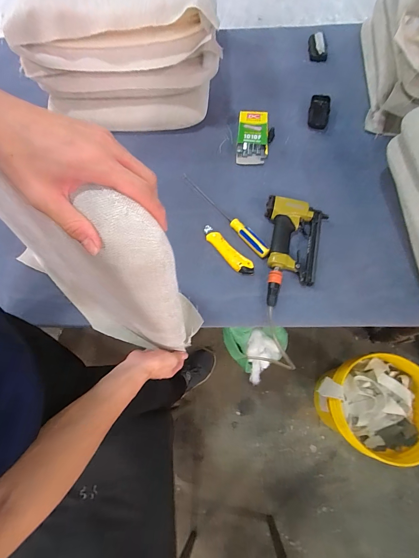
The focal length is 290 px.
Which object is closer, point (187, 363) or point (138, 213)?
point (138, 213)

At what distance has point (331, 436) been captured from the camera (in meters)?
1.207

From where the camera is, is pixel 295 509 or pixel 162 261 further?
pixel 295 509

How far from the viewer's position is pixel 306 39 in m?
0.889

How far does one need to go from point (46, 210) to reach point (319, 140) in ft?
2.496

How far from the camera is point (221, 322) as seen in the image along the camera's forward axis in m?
0.605

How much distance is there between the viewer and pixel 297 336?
1348 millimetres

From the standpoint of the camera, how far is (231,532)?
3.671 ft

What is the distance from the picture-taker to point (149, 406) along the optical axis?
2.734 feet

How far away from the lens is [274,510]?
1.127m

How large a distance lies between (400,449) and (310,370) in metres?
0.427

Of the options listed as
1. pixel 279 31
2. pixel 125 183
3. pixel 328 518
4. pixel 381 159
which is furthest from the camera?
pixel 328 518

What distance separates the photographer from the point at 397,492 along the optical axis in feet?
3.637

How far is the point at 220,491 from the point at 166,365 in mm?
951

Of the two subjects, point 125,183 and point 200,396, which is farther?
point 200,396

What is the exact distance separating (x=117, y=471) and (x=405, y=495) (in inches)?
43.25

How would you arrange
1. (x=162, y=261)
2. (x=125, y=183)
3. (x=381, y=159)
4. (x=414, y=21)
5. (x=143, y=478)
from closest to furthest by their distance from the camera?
(x=125, y=183) → (x=162, y=261) → (x=414, y=21) → (x=381, y=159) → (x=143, y=478)

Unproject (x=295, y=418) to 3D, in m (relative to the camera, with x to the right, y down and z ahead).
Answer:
(0.373, 0.606, 1.235)

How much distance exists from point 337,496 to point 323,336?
24.92 inches

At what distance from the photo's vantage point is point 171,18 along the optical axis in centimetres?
56.9

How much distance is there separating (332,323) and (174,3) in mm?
730

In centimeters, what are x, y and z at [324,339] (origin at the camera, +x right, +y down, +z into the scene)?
(55.1, 28.9, 137.1)

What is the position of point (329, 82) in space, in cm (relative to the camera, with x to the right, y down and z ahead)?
(34.3, -56.3, 81.5)
